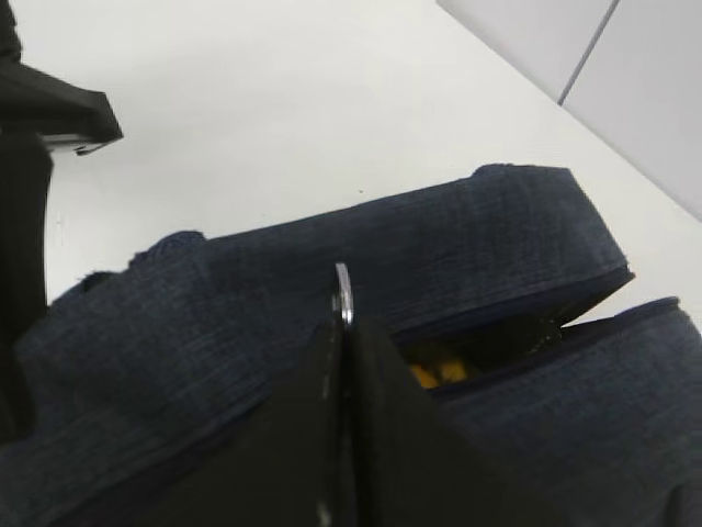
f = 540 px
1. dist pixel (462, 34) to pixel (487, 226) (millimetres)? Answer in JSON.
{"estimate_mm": 529}
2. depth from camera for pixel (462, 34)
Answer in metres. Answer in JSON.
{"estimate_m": 0.633}
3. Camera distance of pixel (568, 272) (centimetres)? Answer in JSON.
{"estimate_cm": 18.0}
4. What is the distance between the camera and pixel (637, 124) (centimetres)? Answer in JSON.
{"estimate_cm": 49.8}
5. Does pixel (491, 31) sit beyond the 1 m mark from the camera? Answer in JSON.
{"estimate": false}
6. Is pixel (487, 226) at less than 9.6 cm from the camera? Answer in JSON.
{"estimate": false}
